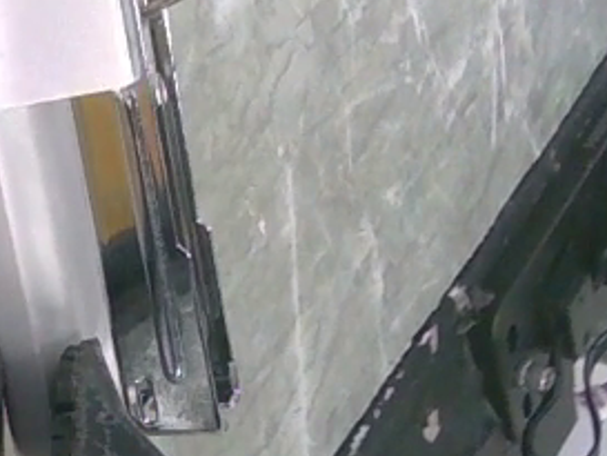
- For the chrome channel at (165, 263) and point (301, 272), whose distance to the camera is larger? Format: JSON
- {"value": "point (301, 272)"}
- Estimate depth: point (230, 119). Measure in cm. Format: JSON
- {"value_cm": 20.7}
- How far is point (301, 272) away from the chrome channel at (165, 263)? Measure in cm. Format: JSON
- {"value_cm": 10.1}
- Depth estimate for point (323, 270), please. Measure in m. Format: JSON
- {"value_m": 0.248}
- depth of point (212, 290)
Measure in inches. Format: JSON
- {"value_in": 5.9}
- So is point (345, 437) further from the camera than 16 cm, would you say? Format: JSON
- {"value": true}
